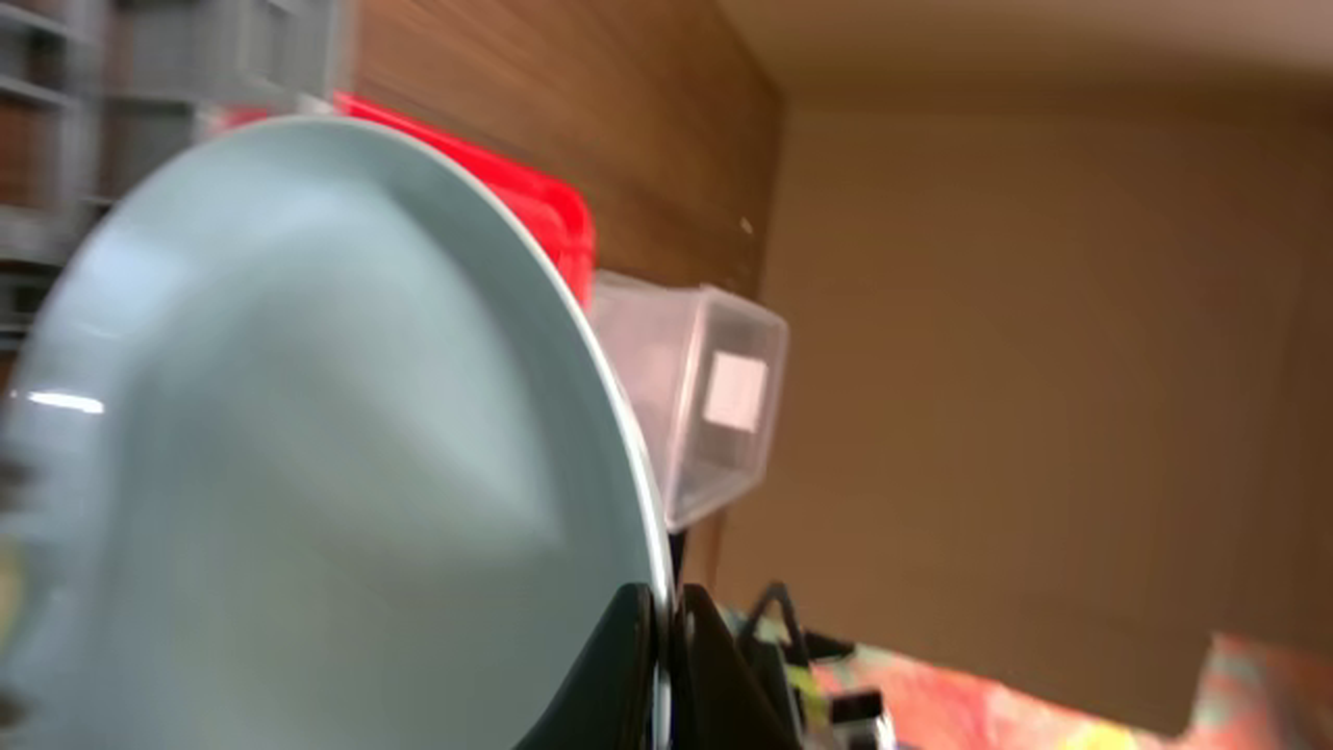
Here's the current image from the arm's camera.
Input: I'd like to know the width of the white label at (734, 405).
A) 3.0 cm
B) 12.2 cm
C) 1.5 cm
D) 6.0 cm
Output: D) 6.0 cm
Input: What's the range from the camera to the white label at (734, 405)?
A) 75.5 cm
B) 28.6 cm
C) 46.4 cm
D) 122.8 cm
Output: A) 75.5 cm
